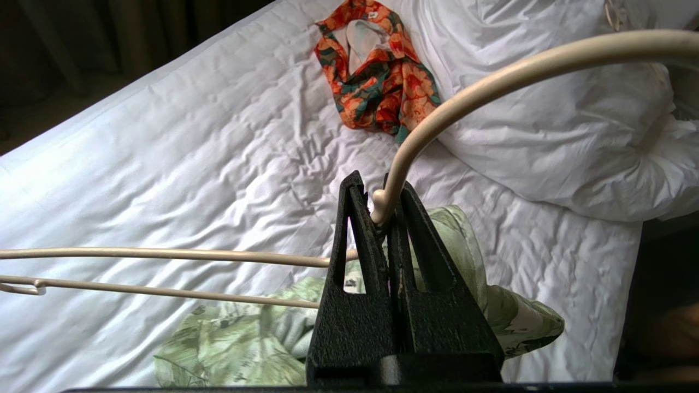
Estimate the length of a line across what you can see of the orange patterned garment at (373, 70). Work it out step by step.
Actual span: about 22.0 cm
Edges: (333, 94), (413, 48)
Span in the image = sqrt((413 - 333)^2 + (94 - 48)^2) = 92 px
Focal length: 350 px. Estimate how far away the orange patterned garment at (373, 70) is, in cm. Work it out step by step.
Depth = focal length * actual span / span in the image = 350 * 22.0 / 92 = 83.7 cm
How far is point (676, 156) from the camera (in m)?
0.884
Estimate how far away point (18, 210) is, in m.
0.557
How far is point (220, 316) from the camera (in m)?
0.532
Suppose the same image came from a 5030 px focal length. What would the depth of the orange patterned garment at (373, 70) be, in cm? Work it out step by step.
Depth = focal length * actual span / span in the image = 5030 * 22.0 / 92 = 1202.8 cm
